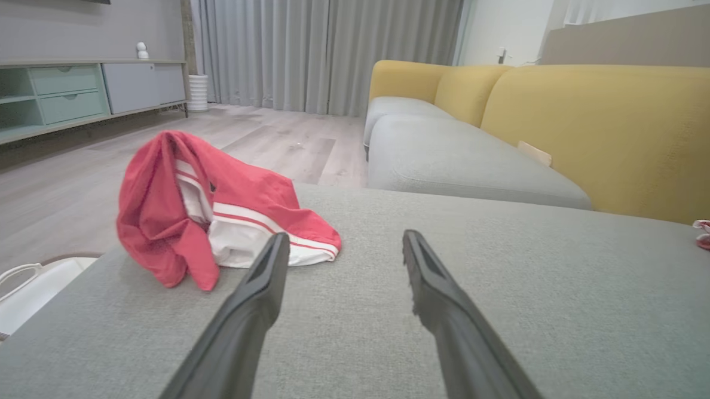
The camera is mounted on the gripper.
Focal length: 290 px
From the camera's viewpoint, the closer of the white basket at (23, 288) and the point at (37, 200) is the white basket at (23, 288).
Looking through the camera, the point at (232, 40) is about 11.7 ft away.
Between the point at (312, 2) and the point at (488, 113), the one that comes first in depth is the point at (488, 113).
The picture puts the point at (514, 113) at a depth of 4.5 ft.
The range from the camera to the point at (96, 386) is 0.6 ft.
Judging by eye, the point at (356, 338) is 0.8 ft from the camera.
